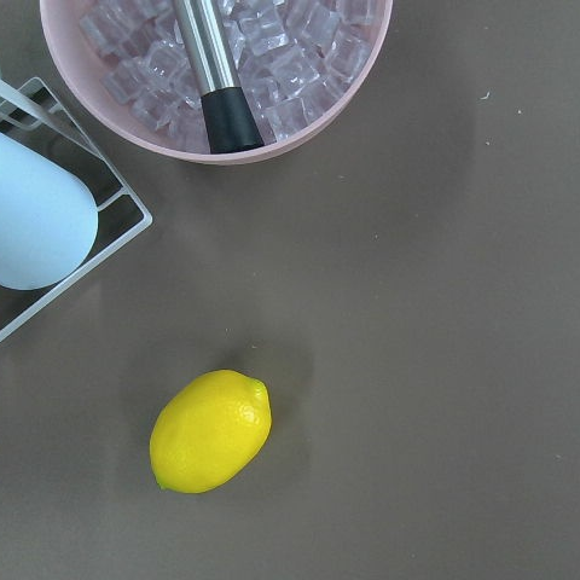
the yellow lemon real width = 63mm
the cup rack range from camera = 392mm
the yellow lemon len = 88mm
the yellow lemon observed depth = 342mm
